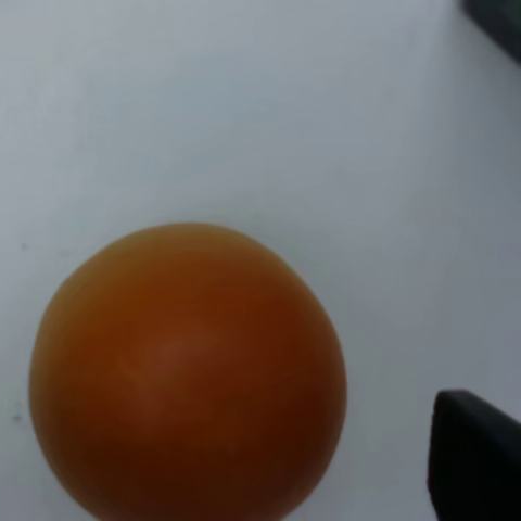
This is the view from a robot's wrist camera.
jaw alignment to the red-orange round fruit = Left by 2 mm; up by 14 mm
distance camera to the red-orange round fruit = 113 mm
